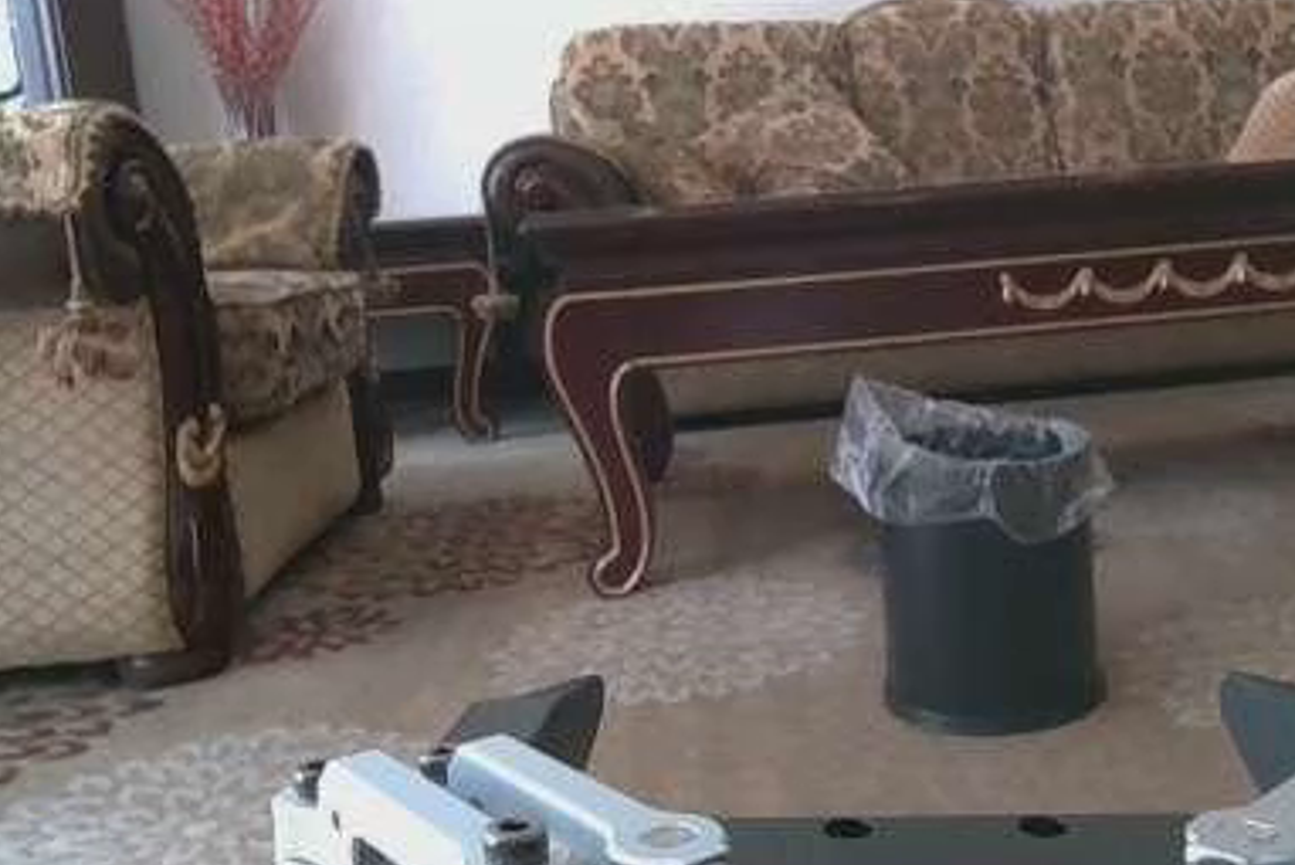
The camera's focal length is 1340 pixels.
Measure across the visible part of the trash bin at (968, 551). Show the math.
Real span ≈ 33.6 cm
Endpoints: (962, 730), (973, 408)
Span in the image = √((973 − 962)² + (730 − 408)²) = 322 px
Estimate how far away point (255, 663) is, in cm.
163.4
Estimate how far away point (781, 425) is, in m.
2.974
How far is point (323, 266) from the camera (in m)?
2.202
